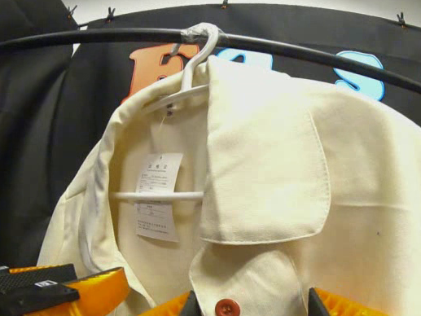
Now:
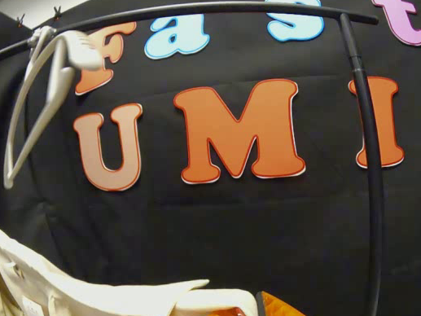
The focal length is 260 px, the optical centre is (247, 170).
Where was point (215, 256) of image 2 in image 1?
hidden
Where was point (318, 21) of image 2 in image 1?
[380, 87]
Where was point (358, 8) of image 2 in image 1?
[413, 78]
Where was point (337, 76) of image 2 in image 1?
hidden
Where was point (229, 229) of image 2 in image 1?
hidden
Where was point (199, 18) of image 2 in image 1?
[269, 59]
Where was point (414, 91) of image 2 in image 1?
out of view
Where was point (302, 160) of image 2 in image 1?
hidden
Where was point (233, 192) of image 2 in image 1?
hidden
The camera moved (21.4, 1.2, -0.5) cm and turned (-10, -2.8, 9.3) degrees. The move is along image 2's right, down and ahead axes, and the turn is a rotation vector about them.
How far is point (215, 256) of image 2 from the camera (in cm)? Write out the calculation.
In image 1: hidden, so can't triangulate
Depth ≈ 78.6 cm
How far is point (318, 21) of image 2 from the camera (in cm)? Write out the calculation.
In image 1: (380, 87)
Lens distortion: too large to triangulate
Depth ≈ 74.2 cm
